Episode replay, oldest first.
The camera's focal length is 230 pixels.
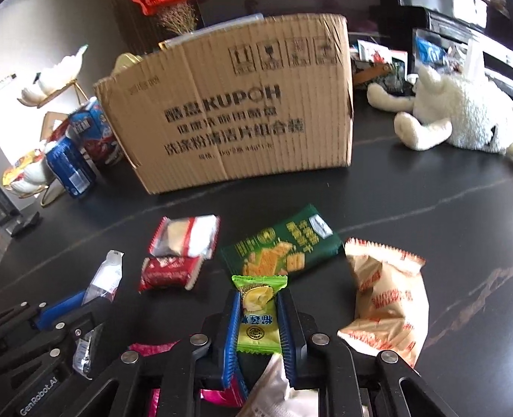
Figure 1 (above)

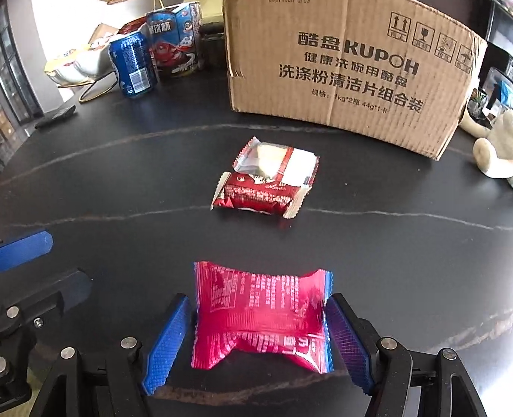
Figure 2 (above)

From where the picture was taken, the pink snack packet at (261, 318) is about 92 mm away.
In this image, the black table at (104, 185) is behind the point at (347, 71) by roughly 29 mm.
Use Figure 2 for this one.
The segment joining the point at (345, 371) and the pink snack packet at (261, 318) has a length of 63 mm.
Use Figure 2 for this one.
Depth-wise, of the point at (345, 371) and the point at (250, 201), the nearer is the point at (345, 371).
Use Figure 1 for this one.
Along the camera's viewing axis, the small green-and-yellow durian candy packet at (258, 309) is 114 mm out.
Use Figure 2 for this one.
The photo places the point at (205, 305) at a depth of 107 mm.
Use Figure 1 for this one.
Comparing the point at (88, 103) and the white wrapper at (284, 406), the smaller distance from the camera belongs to the white wrapper at (284, 406).
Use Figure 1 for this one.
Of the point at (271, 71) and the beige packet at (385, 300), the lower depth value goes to the beige packet at (385, 300).
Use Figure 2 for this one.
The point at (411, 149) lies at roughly 196 mm from the camera.
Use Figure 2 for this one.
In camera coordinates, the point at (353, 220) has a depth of 156 mm.
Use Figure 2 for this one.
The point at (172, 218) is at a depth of 163 mm.
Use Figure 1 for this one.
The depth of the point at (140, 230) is 235 mm.
